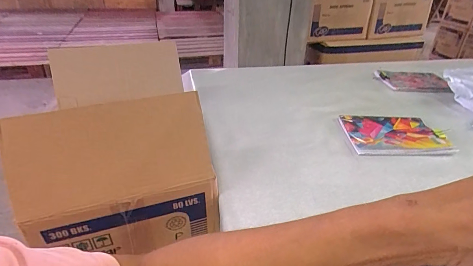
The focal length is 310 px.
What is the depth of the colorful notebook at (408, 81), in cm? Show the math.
Edges: (378, 79), (447, 83)
Physical span ≈ 21.1 cm
Apparent span = √((447 - 378)² + (83 - 79)²) = 69 px
Depth = focal length × physical span / apparent span = 310 × 21.1 / 69 = 94.8 cm
